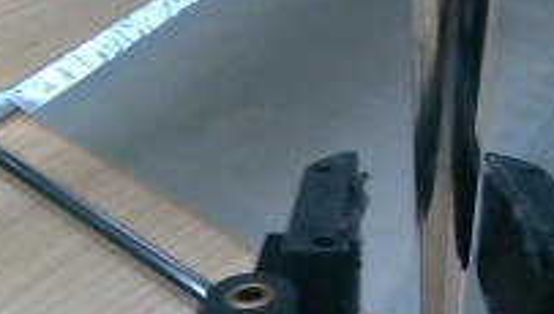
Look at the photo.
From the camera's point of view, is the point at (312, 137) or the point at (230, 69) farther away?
point at (230, 69)

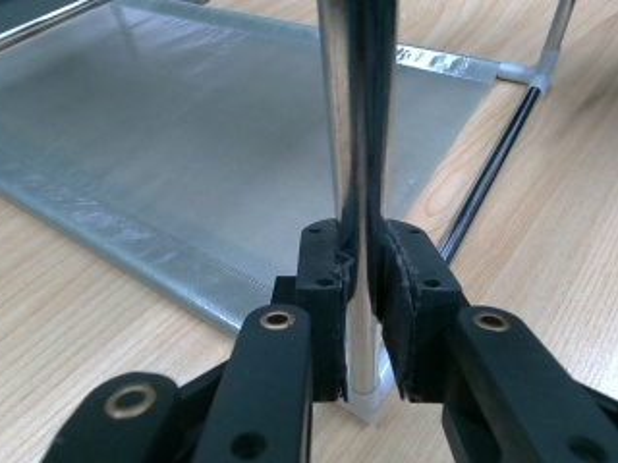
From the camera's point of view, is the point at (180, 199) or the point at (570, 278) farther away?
point at (180, 199)

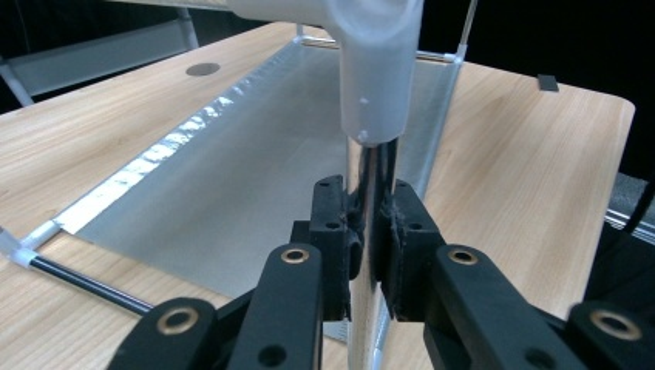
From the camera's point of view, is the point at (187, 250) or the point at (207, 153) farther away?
point at (207, 153)

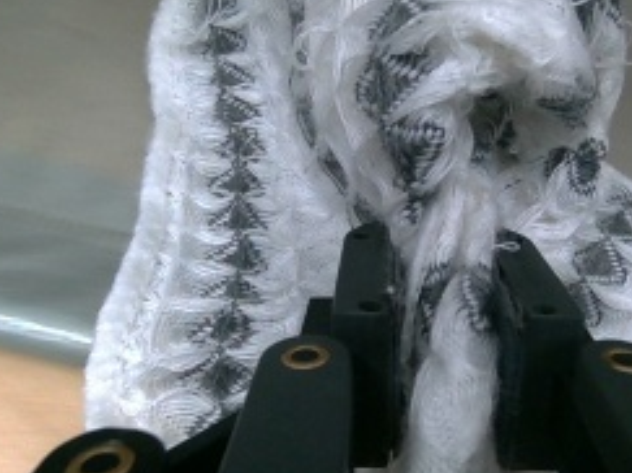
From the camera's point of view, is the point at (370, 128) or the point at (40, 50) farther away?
point at (40, 50)

